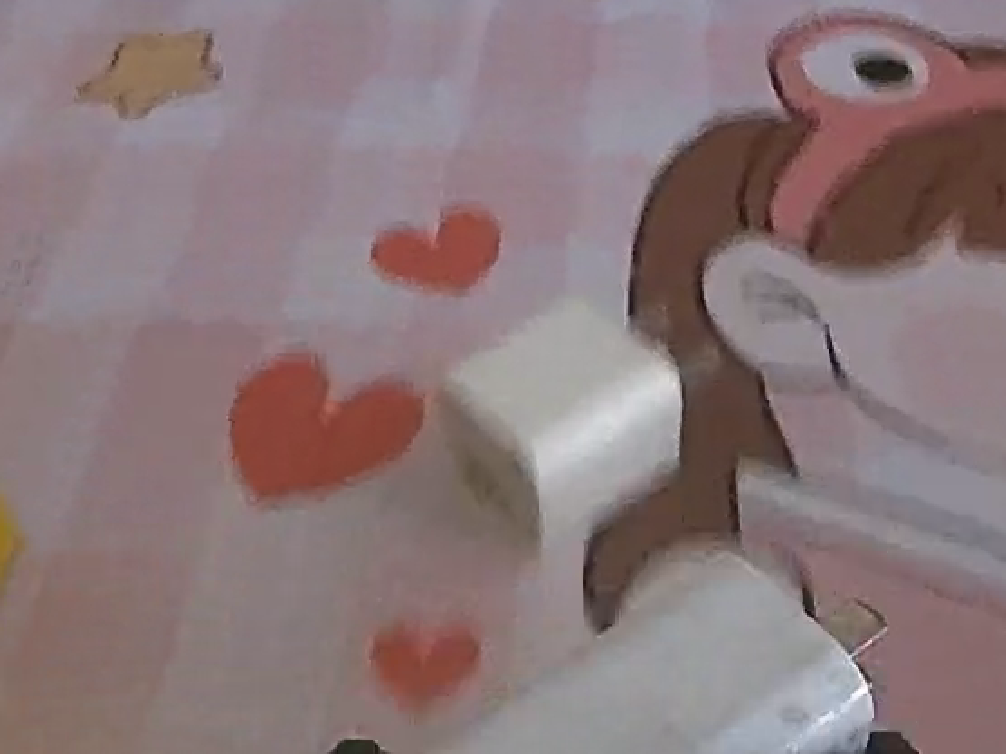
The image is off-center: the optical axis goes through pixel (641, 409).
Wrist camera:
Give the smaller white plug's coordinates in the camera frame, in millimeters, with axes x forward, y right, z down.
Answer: [194, -10, -2]
